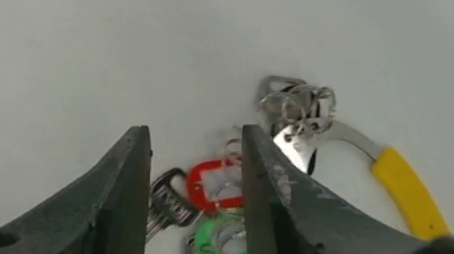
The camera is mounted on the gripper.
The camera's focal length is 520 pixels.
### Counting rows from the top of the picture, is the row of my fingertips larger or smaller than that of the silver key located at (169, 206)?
Smaller.

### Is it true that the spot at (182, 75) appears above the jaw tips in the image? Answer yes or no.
Yes.

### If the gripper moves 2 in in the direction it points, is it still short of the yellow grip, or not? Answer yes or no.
No.

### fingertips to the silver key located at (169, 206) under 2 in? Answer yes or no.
No.

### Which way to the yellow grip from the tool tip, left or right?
Right.

